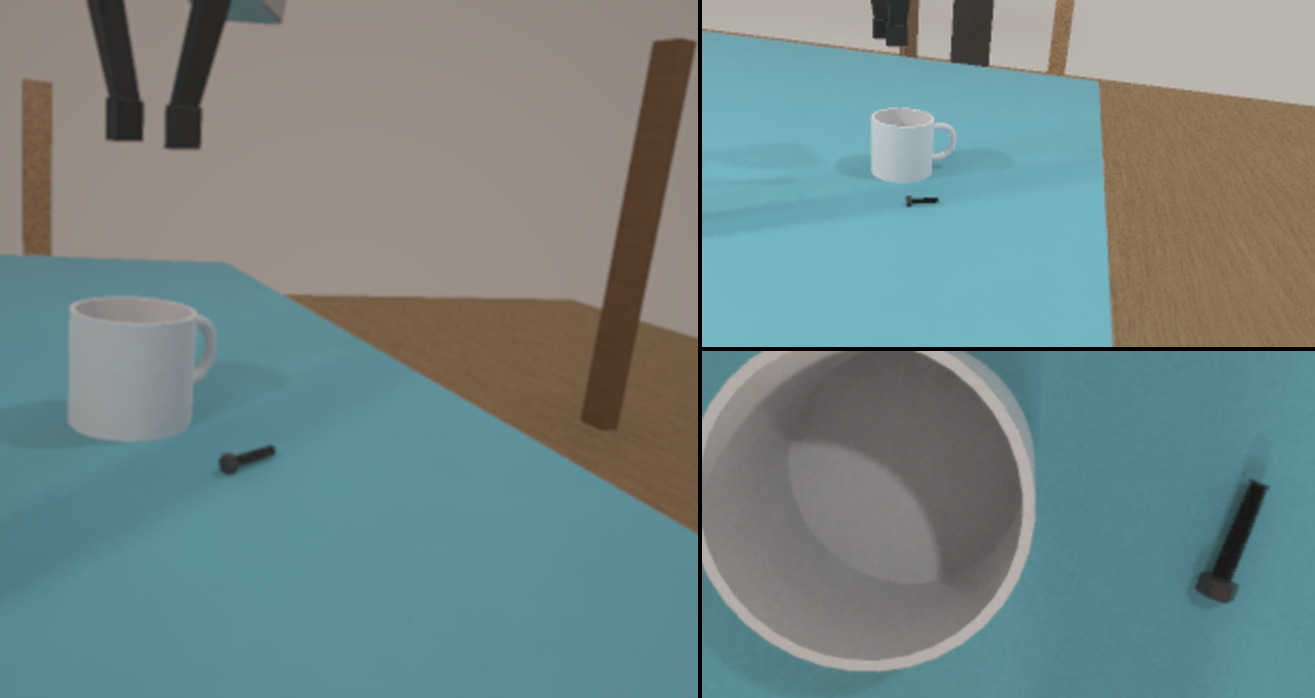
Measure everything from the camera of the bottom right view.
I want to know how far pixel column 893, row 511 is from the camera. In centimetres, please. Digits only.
28.8
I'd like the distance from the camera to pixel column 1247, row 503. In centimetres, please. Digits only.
28.0
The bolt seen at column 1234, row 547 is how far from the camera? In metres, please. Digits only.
0.281
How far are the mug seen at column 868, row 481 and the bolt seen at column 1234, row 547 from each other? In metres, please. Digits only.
0.127
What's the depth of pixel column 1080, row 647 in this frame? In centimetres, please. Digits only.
30.0
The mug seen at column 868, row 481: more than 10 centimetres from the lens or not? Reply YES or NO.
YES
